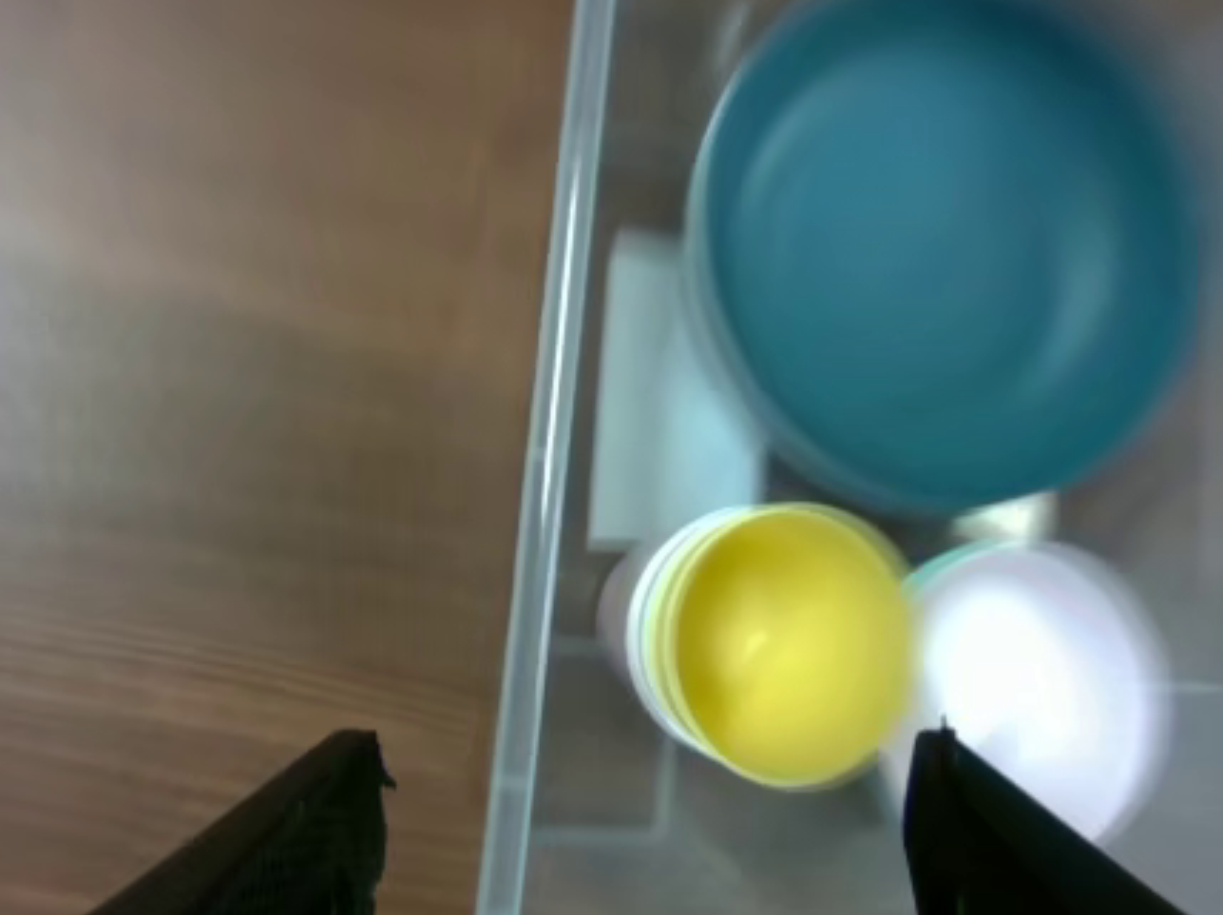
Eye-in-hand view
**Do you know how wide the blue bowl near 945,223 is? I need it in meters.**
0.186 meters

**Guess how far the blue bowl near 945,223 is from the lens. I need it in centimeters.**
37.1 centimeters

